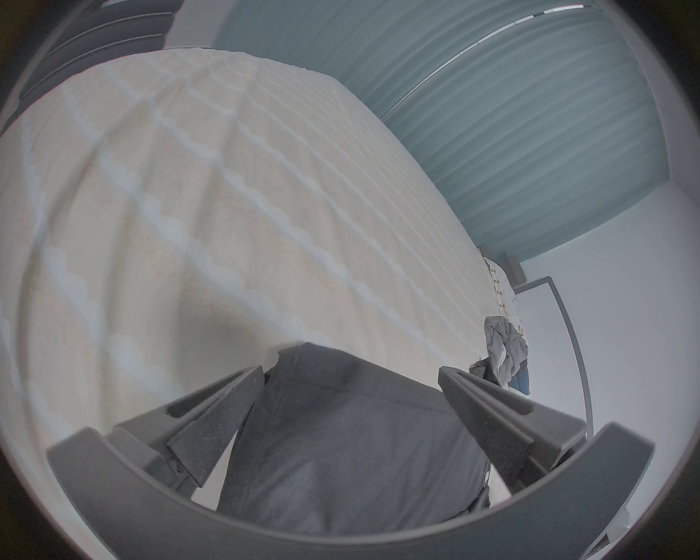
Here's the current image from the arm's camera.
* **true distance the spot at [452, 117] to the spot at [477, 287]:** 111 cm
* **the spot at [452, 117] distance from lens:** 88 cm
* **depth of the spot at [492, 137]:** 87 cm
